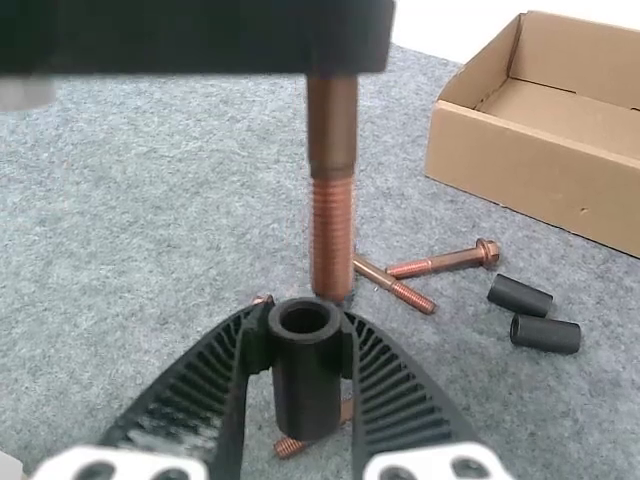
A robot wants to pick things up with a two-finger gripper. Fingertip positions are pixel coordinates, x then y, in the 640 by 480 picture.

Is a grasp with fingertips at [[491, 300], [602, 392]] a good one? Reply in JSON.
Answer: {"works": false, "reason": "slips"}

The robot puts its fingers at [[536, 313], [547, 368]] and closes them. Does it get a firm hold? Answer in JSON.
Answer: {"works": false, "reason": "blocked"}

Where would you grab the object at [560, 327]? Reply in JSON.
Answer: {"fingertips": [[491, 328], [593, 350]]}

